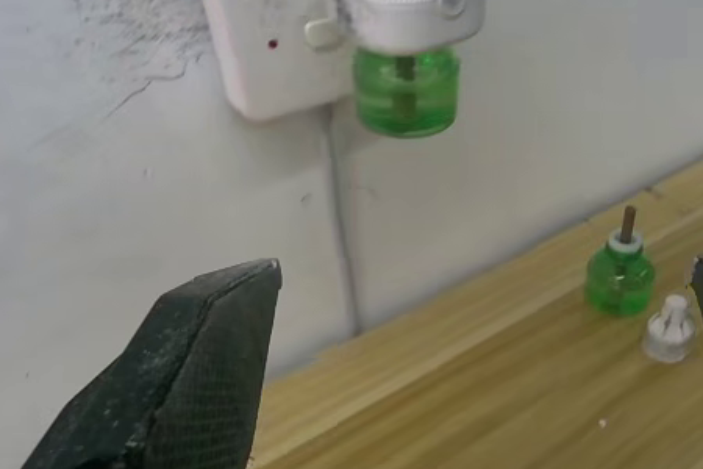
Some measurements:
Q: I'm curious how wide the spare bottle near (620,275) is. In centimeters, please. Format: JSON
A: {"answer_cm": 4.1}
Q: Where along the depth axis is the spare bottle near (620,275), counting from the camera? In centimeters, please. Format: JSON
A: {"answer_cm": 40.9}
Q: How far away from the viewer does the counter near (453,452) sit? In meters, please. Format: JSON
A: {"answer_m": 0.341}
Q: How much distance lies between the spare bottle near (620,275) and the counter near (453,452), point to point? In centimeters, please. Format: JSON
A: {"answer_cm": 16.2}
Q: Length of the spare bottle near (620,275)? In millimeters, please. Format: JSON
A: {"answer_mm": 59}
